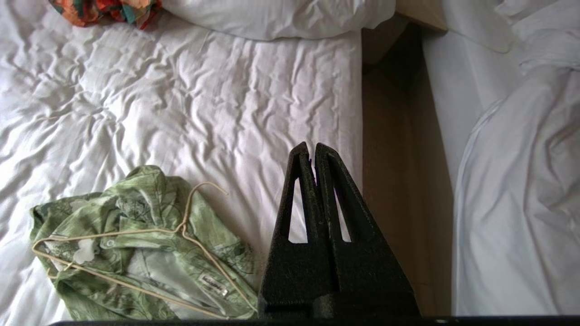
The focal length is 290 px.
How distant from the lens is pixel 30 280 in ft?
1.56

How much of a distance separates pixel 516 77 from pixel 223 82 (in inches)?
46.89

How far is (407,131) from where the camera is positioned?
175.1 cm

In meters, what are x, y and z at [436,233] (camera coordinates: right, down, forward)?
(0.679, 0.325, 1.363)

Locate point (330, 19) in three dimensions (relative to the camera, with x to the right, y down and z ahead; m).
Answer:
(0.118, -0.433, 0.875)

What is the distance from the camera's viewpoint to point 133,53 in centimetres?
71.7

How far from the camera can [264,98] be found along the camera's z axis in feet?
2.53

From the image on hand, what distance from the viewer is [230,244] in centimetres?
53.4

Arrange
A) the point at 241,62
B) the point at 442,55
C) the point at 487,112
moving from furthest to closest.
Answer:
the point at 442,55
the point at 487,112
the point at 241,62

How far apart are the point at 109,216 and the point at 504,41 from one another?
164.6 cm

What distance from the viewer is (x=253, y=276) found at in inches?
21.17

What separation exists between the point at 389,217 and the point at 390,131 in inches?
21.28

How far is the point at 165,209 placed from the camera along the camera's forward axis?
52.2 centimetres

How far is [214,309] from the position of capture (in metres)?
0.51

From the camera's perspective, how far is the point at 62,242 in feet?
1.57

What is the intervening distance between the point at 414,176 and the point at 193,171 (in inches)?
52.34

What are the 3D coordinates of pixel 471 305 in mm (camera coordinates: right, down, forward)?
(567, 445, 910)

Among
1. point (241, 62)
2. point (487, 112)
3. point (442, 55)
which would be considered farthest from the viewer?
point (442, 55)

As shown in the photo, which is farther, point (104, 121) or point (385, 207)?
point (385, 207)

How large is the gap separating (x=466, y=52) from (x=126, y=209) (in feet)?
4.55

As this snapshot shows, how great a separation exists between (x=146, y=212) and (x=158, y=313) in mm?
171

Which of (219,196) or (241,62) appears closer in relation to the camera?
(219,196)

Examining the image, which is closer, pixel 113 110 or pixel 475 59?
pixel 113 110
